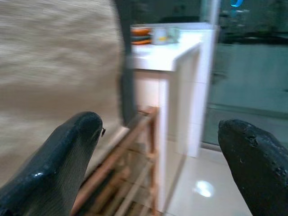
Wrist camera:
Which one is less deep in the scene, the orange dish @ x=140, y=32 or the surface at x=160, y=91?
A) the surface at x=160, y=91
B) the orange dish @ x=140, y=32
A) the surface at x=160, y=91
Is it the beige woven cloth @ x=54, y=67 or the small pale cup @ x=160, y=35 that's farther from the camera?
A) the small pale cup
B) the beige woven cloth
A) the small pale cup
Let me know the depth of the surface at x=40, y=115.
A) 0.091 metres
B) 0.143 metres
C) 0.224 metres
C) 0.224 metres
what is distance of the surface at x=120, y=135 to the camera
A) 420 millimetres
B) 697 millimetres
A) 420 millimetres
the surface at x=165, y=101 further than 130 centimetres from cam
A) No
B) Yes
A) No
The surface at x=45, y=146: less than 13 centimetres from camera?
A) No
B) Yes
B) Yes
